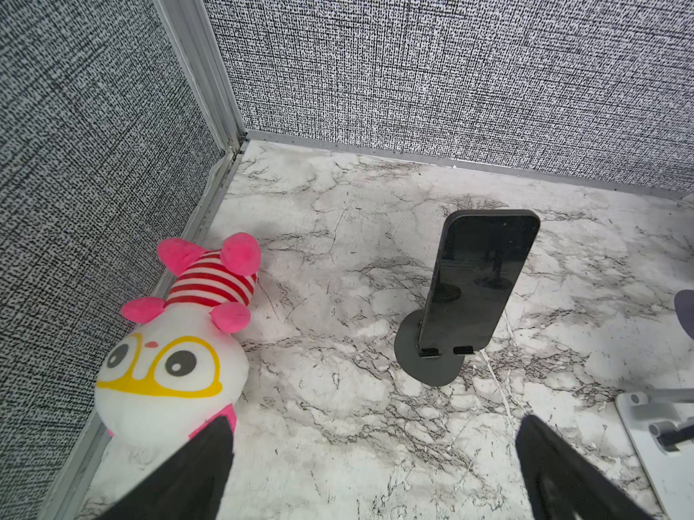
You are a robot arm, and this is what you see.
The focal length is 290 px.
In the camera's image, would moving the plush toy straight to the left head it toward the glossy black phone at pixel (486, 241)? no
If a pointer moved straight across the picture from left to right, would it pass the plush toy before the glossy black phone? yes
